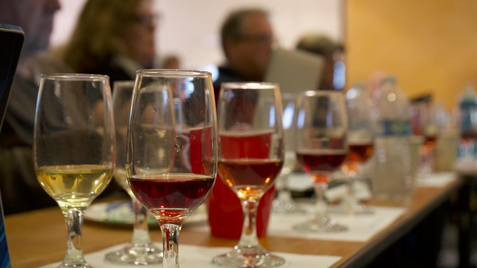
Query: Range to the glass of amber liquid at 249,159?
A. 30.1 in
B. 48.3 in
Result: A
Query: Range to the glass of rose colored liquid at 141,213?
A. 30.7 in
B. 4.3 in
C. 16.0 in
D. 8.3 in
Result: A
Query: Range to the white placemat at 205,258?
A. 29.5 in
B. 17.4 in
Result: A
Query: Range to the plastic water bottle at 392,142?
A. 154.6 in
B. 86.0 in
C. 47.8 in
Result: C
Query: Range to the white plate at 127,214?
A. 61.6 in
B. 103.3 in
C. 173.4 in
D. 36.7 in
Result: D
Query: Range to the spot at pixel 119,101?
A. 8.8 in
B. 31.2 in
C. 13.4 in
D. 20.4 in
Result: B
